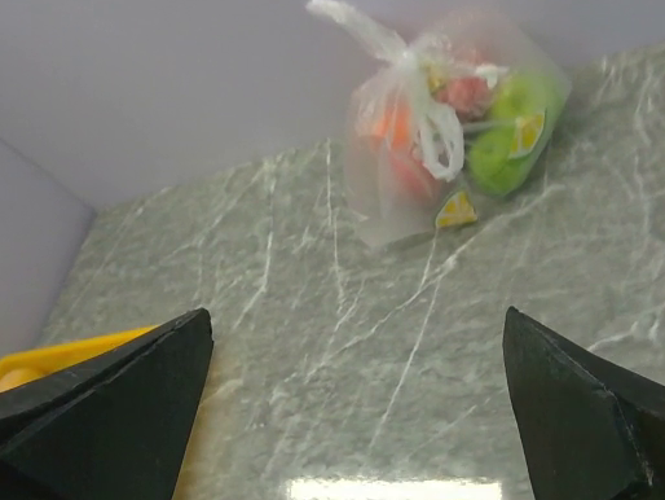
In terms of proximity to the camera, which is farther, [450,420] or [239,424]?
[239,424]

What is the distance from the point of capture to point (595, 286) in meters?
0.472

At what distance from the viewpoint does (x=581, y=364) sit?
3.80 inches

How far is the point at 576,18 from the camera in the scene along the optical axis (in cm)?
59.2

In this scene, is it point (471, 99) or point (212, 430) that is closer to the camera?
point (471, 99)

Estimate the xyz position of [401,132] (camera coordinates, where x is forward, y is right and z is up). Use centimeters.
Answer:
(52.6, 7.2, 12.1)

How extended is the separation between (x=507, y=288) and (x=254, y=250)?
37.8 cm

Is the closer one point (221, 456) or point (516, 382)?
point (516, 382)

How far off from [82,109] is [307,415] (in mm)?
618

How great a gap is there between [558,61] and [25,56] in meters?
0.749

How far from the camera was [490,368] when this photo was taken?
18.91 inches

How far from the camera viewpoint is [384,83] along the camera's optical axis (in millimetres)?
556

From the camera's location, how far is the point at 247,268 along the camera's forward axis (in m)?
0.734

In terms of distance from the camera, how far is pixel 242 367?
25.19 inches

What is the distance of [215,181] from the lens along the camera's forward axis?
902 mm

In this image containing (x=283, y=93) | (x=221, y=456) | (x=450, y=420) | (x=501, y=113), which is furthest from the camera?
(x=283, y=93)

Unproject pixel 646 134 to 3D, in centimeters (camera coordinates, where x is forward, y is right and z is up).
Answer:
(53.4, 34.6, 12.8)

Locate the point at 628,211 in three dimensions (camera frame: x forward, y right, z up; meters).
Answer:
(0.496, 0.302, 0.039)

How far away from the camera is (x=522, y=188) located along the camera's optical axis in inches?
22.73

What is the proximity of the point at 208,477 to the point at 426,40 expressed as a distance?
545 mm

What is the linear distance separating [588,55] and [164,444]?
69.2 cm

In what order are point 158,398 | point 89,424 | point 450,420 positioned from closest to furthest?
point 89,424
point 158,398
point 450,420

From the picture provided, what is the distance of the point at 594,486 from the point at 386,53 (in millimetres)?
586
